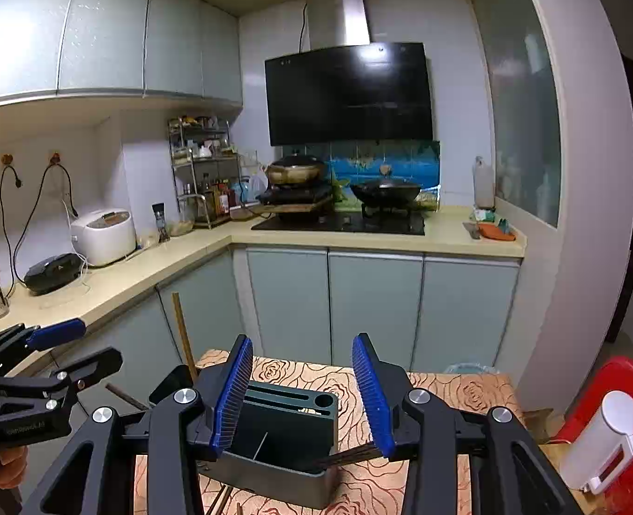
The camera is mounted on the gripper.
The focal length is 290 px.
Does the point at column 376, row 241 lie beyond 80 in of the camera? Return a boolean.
false

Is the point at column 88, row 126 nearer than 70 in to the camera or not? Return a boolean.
true

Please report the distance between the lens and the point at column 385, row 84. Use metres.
1.173 m

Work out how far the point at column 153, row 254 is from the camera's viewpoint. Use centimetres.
100.2 cm

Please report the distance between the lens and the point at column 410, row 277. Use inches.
39.8 in

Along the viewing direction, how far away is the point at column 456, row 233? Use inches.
41.3 in

